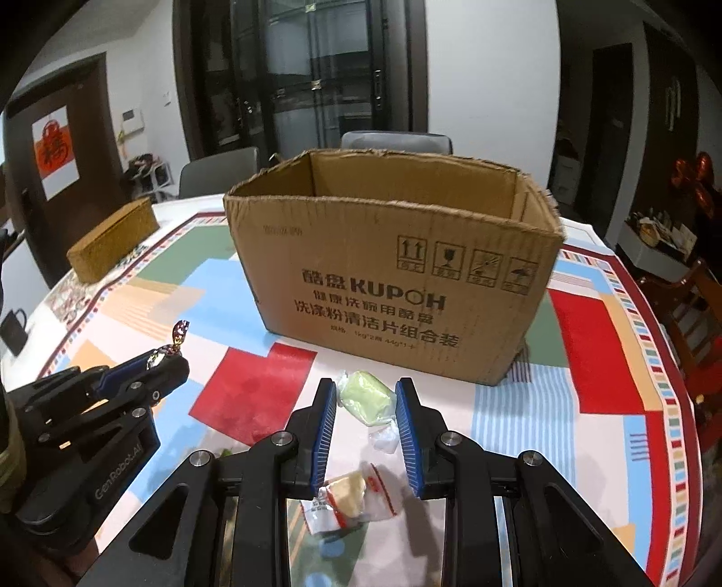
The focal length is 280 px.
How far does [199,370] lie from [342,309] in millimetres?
169

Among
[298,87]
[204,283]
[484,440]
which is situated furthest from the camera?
[298,87]

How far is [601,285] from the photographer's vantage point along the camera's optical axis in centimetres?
32.1

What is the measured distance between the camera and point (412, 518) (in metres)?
0.150

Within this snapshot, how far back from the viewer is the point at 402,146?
0.751 m

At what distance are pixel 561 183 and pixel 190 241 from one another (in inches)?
140.38

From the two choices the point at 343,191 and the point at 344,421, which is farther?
the point at 343,191

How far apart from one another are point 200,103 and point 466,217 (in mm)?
2167

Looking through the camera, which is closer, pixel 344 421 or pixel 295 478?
pixel 295 478

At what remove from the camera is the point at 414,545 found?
0.441 feet

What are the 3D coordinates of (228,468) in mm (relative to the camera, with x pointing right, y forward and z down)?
(-38, 62, 44)

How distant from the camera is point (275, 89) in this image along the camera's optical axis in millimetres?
1148

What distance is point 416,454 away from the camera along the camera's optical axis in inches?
2.81

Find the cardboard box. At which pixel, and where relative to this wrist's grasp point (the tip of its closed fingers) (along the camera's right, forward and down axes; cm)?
(397, 267), offset (1.9, 3.8, -6.3)

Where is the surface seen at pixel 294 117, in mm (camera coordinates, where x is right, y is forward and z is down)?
(-397, 1262, -1091)

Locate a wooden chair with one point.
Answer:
[690,311]

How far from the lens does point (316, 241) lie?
175 millimetres

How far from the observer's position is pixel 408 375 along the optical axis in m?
0.236

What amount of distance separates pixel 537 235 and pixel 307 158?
0.836ft
